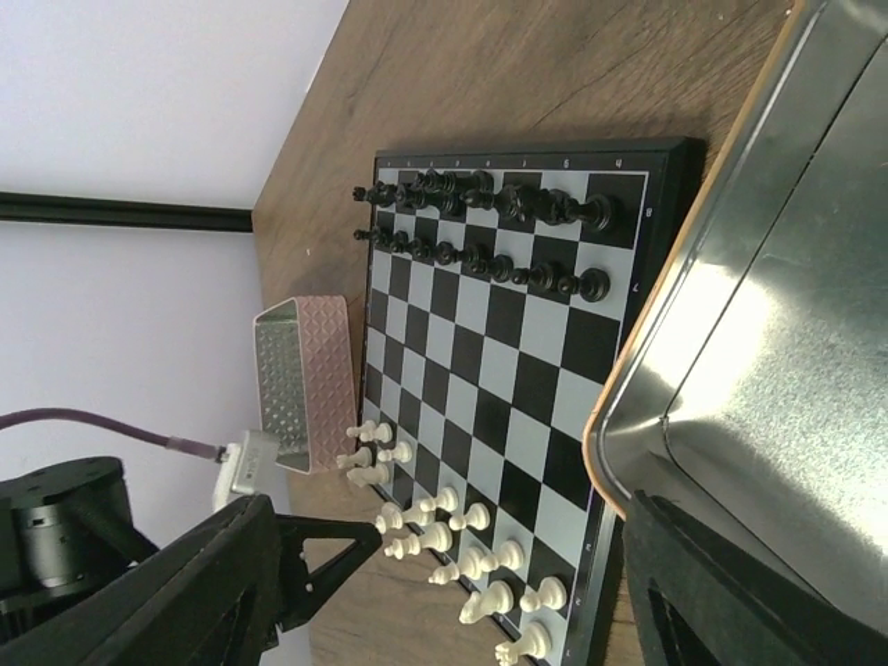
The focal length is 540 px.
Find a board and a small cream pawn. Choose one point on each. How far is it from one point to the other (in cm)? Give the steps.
Board: at (486, 373), depth: about 32.5 cm
Small cream pawn: at (550, 595), depth: about 27.6 cm
Offset in the image plane: about 11.4 cm
Depth offset = 32.5 - 27.6 = 4.9 cm
Distance = sqrt(offset in the image plane^2 + depth offset^2) = sqrt(11.4^2 + 4.9^2) = 12.4 cm
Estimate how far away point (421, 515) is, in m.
0.38
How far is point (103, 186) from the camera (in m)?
0.74
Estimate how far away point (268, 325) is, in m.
0.66
